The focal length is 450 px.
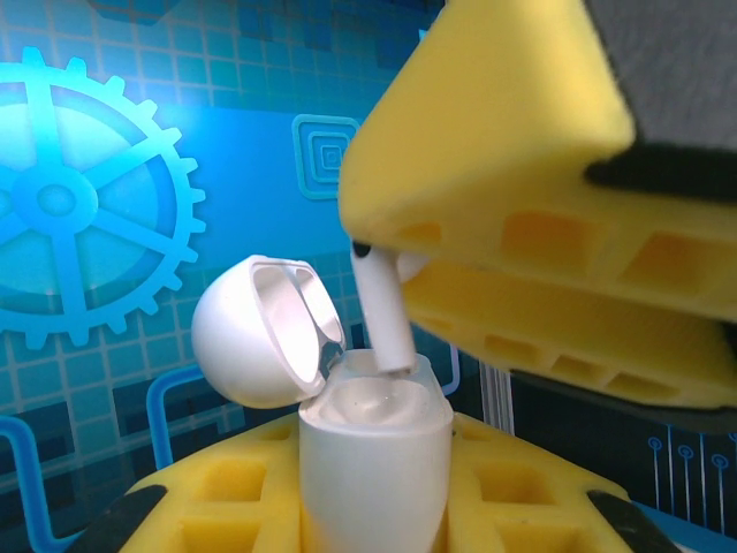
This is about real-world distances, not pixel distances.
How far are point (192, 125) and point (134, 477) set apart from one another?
0.397m

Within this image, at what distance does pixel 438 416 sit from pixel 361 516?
0.016m

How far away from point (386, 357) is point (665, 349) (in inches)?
1.74

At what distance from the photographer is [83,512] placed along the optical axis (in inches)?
17.67

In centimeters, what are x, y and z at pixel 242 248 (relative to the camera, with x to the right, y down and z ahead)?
(-15.6, -3.4, 55.5)

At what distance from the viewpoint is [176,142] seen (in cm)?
50.8

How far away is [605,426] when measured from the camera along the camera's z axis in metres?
0.672

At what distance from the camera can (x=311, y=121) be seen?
0.613 metres

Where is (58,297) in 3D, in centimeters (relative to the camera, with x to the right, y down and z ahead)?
(-30.8, 2.2, 44.0)

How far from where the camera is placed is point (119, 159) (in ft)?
1.552

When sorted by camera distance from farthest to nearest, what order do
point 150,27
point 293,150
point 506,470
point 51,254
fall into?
point 293,150 > point 150,27 > point 51,254 > point 506,470

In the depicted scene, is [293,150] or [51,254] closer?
[51,254]

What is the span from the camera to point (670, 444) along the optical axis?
1.965 ft

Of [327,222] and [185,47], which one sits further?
[327,222]

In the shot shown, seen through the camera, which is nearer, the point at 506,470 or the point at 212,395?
the point at 506,470

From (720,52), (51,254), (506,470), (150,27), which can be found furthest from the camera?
(150,27)

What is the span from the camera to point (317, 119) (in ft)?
2.026

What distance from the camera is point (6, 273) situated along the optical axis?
16.39 inches

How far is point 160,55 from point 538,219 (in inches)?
22.43

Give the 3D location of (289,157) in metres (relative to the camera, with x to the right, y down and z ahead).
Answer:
(-0.104, -0.157, 0.592)

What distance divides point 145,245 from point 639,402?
1.655 feet

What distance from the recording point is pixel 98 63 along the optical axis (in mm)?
462

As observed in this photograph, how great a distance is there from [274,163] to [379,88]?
0.222m
